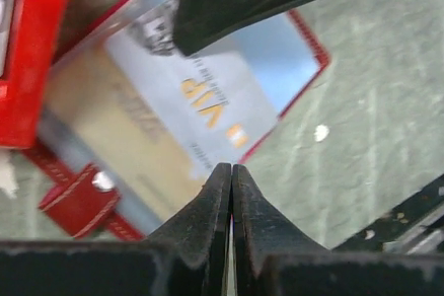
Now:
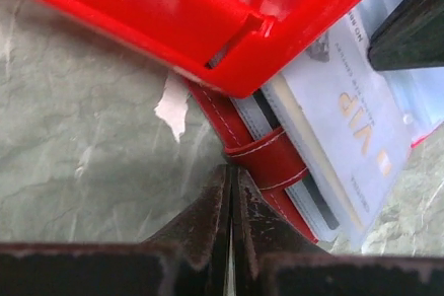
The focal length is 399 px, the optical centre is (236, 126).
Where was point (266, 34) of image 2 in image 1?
[4, 96]
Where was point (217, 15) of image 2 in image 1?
out of view
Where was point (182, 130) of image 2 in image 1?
[14, 187]
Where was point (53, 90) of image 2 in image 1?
out of view
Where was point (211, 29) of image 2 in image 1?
out of view
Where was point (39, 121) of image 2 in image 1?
out of view
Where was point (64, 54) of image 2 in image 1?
out of view
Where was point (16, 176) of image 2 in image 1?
out of view
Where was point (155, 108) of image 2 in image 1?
out of view
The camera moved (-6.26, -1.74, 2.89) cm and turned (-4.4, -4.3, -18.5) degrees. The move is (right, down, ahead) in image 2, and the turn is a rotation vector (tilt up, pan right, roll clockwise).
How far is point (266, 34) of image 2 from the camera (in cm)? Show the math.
Match in image 1: (4, 96)
Lens distortion: small
Without the rotation = (4, 96) rotated by (4.4, 4.3, 18.5) degrees = (64, 1)
Parallax in x = 64 - 266 = -202 px
Pixels from centre = 64 - 236 = -172 px
Depth = (focal length · move right - pixels from centre · move ahead) / parallax = (399 · (-6.26) - (-172) · 2.89) / (-202) = (-2497.74 - (-497.08)) / (-202) = -2000.66 / (-202) = 9.9 cm
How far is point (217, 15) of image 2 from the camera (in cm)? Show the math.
Match in image 1: out of view, so can't triangulate
Depth by eye ≈ 9.6 cm
